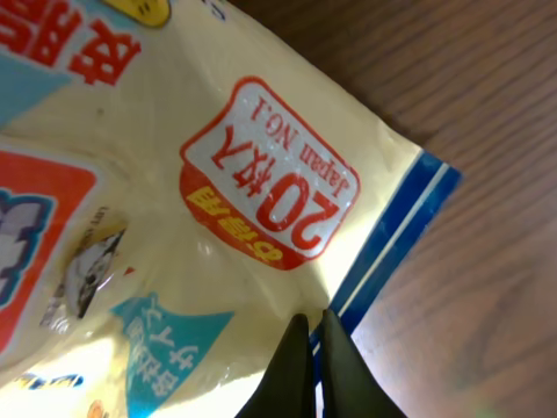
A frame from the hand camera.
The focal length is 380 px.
The side offset from the fingertips to the packet works out to 3.3 cm left.
To be level with the packet, the gripper must still advance 2.2 cm.
In the gripper's frame, the packet sits relative to its pointing line, up or down, at 3.1 cm up.
